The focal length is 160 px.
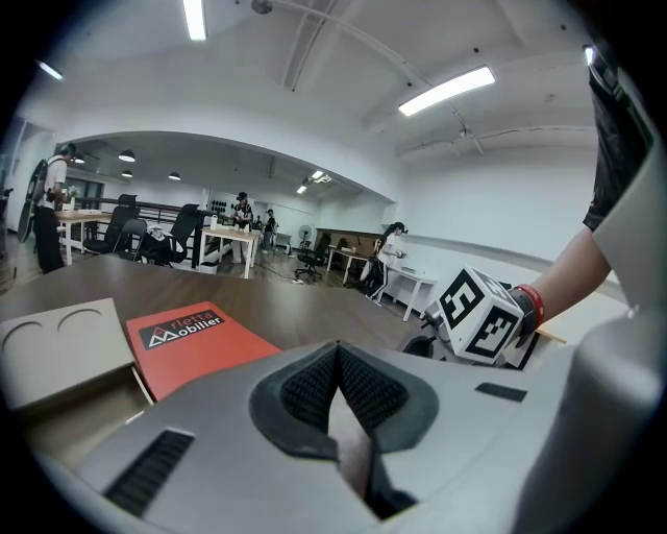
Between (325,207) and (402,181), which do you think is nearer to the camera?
(402,181)

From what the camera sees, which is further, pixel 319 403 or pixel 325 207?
pixel 325 207

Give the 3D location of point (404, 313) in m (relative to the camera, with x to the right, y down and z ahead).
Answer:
(1.247, 0.828, 2.570)

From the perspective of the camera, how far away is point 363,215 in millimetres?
4019

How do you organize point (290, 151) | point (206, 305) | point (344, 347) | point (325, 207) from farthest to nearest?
point (325, 207) > point (290, 151) > point (206, 305) > point (344, 347)

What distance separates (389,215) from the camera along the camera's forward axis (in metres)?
3.190

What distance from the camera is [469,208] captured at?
6.142ft

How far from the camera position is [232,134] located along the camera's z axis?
61.99 inches

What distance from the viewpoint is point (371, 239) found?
3.787 metres

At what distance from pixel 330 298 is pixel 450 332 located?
0.490 metres

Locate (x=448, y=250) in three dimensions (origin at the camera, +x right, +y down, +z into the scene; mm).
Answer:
(1848, -254, 2203)

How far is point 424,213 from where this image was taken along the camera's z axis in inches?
100.81

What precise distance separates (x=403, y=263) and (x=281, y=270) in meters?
2.635

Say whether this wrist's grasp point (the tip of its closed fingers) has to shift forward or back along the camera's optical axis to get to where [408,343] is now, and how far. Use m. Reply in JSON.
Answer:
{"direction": "forward", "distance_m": 0.106}

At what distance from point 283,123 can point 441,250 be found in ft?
10.495

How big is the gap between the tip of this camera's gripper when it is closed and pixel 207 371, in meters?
0.175

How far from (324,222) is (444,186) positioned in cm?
362.7

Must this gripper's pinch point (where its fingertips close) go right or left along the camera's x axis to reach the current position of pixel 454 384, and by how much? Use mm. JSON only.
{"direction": "right", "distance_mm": 40}

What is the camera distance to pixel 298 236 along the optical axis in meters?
5.154

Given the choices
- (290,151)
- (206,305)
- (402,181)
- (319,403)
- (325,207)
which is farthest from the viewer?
(325,207)

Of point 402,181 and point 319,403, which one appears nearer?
point 319,403

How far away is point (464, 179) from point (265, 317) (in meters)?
3.153

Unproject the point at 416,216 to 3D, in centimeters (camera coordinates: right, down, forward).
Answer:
(155.8, -95.1, 270.4)

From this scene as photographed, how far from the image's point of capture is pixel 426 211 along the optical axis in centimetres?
252.1

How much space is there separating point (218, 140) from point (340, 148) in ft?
6.266

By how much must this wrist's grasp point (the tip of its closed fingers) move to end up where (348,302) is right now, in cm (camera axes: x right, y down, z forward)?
(4.9, 9.1, 49.9)

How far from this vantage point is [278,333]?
311 millimetres
